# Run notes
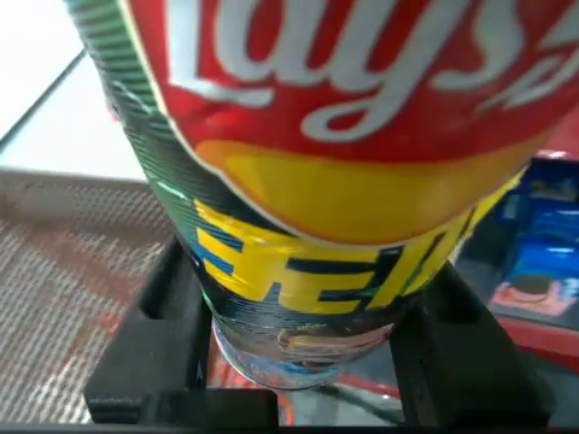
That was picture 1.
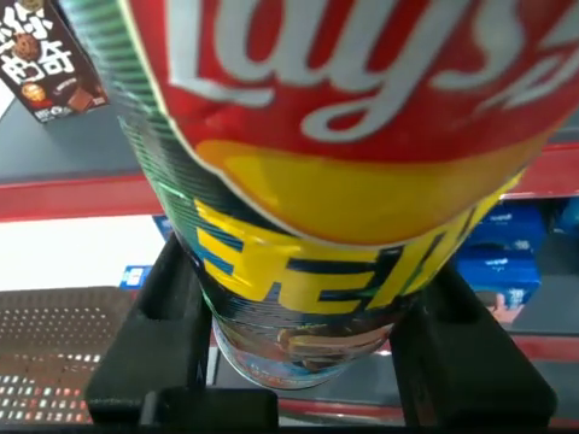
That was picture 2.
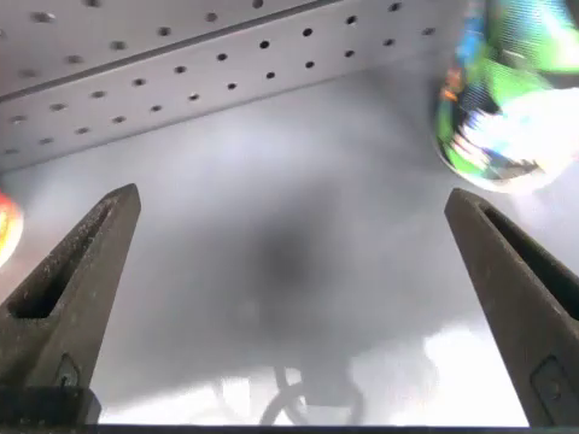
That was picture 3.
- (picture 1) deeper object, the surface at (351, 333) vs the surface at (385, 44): the surface at (351, 333)
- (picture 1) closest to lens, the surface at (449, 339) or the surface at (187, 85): the surface at (187, 85)
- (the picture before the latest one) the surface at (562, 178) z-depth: 28 cm
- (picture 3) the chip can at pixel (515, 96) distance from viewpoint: 16 cm
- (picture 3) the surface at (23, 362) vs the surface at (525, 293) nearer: the surface at (23, 362)
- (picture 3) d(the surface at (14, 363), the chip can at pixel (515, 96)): 18 cm
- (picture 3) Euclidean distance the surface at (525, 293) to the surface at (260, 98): 20 cm
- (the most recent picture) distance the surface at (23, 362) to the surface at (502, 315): 10 cm
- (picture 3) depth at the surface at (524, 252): 10 cm
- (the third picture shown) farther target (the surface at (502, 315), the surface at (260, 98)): the surface at (260, 98)
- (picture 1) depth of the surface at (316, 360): 9 cm
